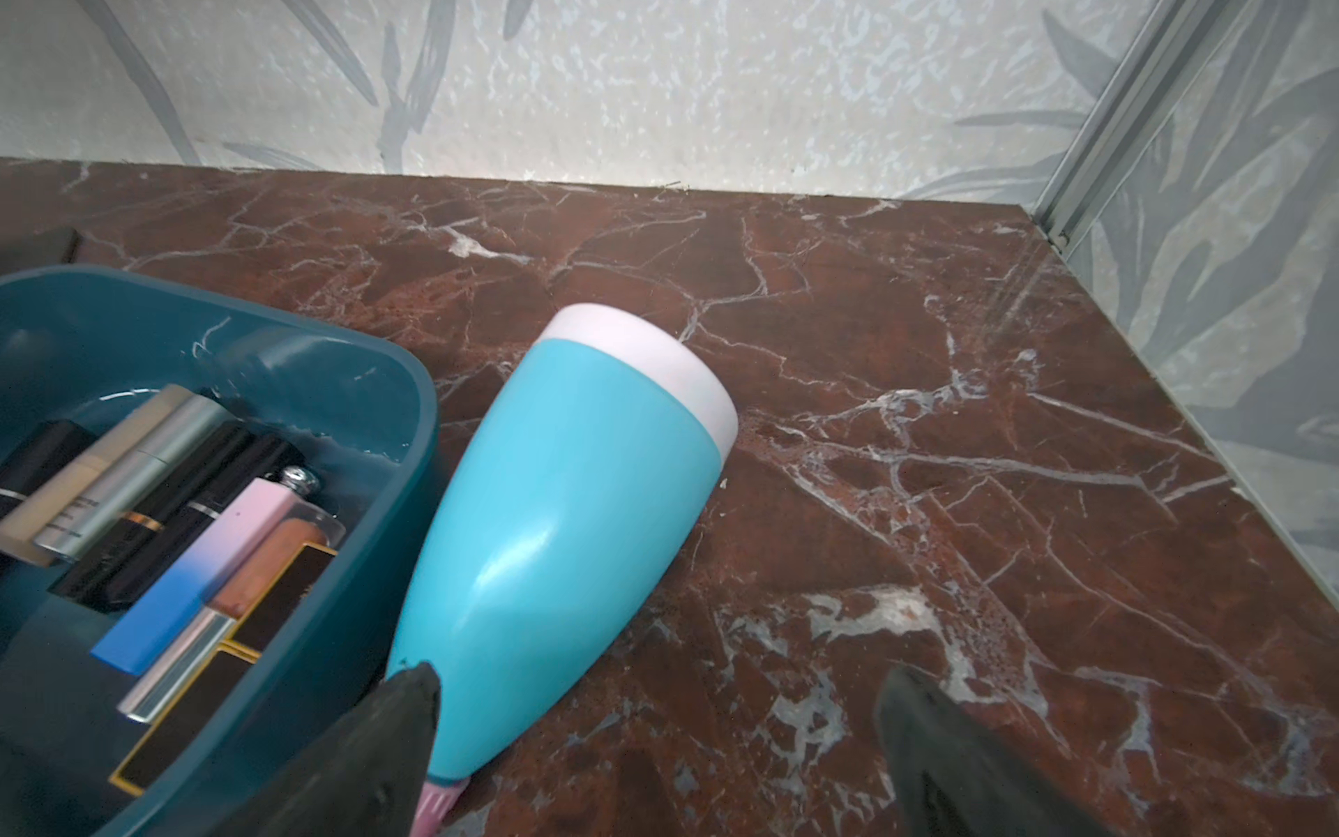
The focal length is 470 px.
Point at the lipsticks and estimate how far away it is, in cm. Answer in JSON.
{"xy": [174, 537], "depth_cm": 18.5}
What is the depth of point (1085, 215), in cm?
39.8
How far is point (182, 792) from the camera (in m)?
0.102
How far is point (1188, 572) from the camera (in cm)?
20.1
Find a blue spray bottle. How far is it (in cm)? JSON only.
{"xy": [573, 501], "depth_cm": 13.5}
